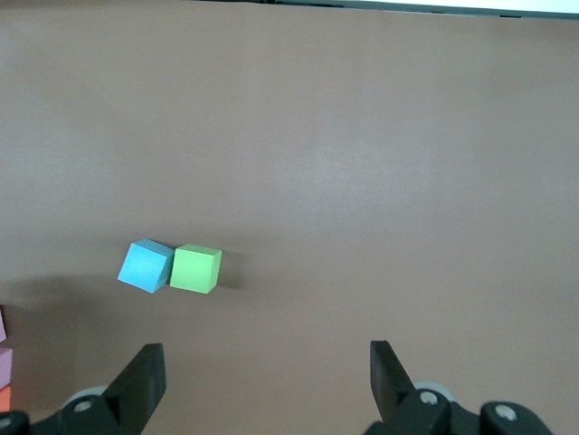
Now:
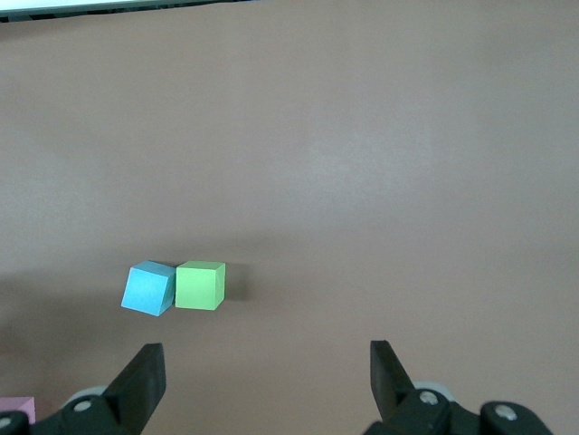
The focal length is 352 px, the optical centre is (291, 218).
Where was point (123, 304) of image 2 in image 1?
[120, 278]
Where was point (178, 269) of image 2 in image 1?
[177, 251]
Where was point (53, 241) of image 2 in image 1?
[57, 209]
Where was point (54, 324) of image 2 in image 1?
[47, 290]
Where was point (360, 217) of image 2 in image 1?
[355, 223]
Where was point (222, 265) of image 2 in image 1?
[218, 252]
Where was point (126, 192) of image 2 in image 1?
[134, 170]
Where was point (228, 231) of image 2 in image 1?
[228, 220]
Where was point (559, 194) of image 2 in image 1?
[541, 224]
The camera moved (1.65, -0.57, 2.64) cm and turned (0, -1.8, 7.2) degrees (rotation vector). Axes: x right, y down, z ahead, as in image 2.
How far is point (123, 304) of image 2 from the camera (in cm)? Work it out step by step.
Match in image 1: (120, 278)
Lens distortion: small
Corrected for the turn = (120, 278) rotated by (0, 1.8, -7.2) degrees = (142, 297)
Parallax in x = 142 - 123 = 19 px
Pixels from centre = 142 - 291 = -149 px
Depth = (focal length * move right - pixels from centre * move ahead) / parallax = (352 * 1.65 - (-149) * 2.64) / 19 = (580.8 - (-393.36)) / 19 = 974.16 / 19 = 51.3 cm
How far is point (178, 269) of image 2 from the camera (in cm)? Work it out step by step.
Match in image 1: (177, 251)
Lens distortion: small
Corrected for the turn = (177, 251) rotated by (0, 1.8, -7.2) degrees = (194, 264)
Parallax in x = 194 - 178 = 16 px
Pixels from centre = 194 - 291 = -97 px
Depth = (focal length * move right - pixels from centre * move ahead) / parallax = (352 * 1.65 - (-97) * 2.64) / 16 = (580.8 - (-256.08)) / 16 = 836.88 / 16 = 52.3 cm
